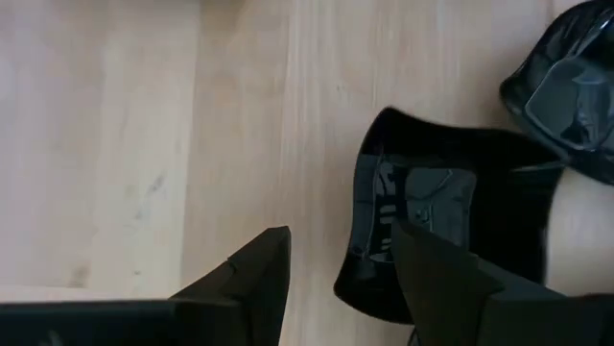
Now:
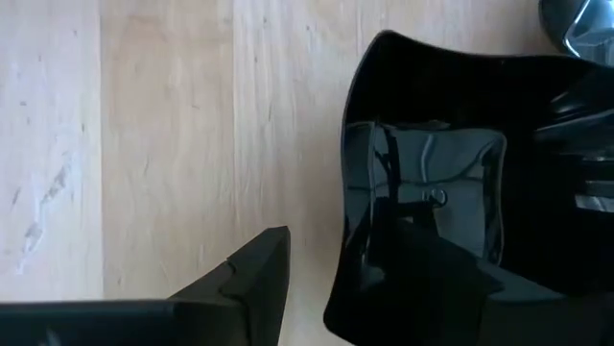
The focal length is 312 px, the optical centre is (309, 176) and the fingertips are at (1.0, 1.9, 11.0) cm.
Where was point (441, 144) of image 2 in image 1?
[426, 178]
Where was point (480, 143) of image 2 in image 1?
[454, 180]
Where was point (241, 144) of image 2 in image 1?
[284, 166]
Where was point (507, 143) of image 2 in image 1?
[476, 178]
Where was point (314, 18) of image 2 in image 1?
[342, 82]
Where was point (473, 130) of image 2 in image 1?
[451, 169]
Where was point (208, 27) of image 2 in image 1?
[268, 86]
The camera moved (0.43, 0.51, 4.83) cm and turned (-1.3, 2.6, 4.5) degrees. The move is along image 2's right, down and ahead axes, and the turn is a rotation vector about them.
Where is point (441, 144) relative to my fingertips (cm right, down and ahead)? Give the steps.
Same point in image 1: (426, 178)
Lens distortion: small
With the camera's turn undone = (426, 178) rotated by (1.3, -2.6, -4.5) degrees = (410, 162)
Shift in x = 410 − 441 = -31 px
Pixels from centre = 410 − 309 = 101 px
Depth = (focal length × move right − pixels from centre × move ahead) ÷ shift = (312 × 0.43 − 101 × 4.83) ÷ (-31) = (134.16 − 487.83) ÷ (-31) = -353.67 ÷ (-31) = 11.4 cm
Right of the camera = (x − centre x) × depth ÷ focal length = (441 − 309) × 11.4 ÷ 312 = 4.8 cm
Down from the camera = (y − centre y) × depth ÷ focal length = (144 − 176) × 11.4 ÷ 312 = -1.2 cm
Offset = (right, down, depth) − fingertips = (4.8, -1.2, 11.4) − (1.0, 1.9, 11.0) = (3.8, -3.1, 0.4) cm
Between the fingers? no
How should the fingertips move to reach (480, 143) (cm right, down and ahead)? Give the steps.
Same point in image 1: (454, 180)
Lens distortion: small
With the camera's turn undone = (454, 180) rotated by (1.3, -2.6, -4.5) degrees = (437, 162)
Shift in x = 437 − 480 = -43 px
Pixels from centre = 437 − 309 = 128 px
Depth = (focal length × move right − pixels from centre × move ahead) ÷ shift = (312 × 0.43 − 128 × 4.83) ÷ (-43) = (134.16 − 618.24) ÷ (-43) = -484.08 ÷ (-43) = 11.3 cm
Right of the camera = (x − centre x) × depth ÷ focal length = (480 − 309) × 11.3 ÷ 312 = 6.2 cm
Down from the camera = (y − centre y) × depth ÷ focal length = (143 − 176) × 11.3 ÷ 312 = -1.2 cm
Offset = (right, down, depth) − fingertips = (6.2, -1.2, 11.3) − (1.0, 1.9, 11.0) = (5.2, -3.1, 0.3) cm
Between the fingers? no
